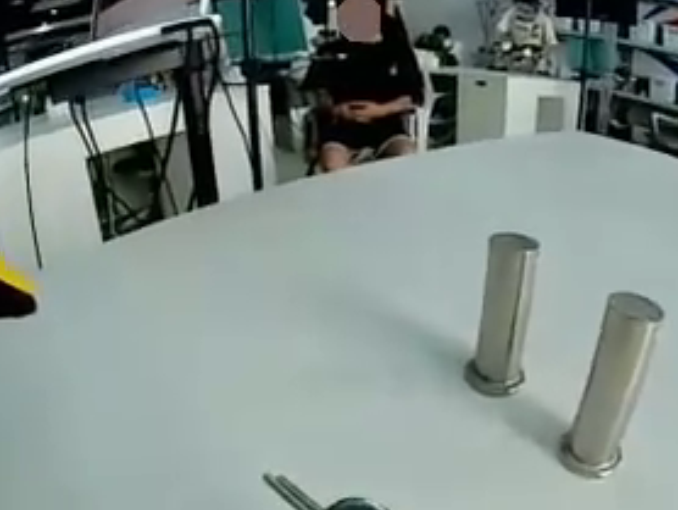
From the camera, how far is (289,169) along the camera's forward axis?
2.509 metres

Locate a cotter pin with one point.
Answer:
[301, 503]

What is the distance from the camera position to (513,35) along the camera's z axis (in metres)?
4.193

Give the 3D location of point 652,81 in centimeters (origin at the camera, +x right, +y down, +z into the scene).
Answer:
(301.8, -190.3, 426.5)

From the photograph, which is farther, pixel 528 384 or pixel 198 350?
pixel 198 350

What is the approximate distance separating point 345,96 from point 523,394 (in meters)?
2.019

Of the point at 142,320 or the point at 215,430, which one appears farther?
the point at 142,320

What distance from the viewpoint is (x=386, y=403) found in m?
0.200

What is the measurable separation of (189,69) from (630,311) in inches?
25.13

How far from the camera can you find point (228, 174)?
6.580 ft

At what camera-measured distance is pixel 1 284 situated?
12.1cm

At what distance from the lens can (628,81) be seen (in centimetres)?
449.0

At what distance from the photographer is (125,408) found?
202 mm

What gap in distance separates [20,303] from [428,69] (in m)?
3.799

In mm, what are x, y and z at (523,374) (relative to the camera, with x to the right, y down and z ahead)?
(80, 49, 208)

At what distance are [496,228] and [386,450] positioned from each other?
0.254m

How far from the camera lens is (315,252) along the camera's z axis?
34.9 cm

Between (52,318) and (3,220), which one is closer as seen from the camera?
(52,318)
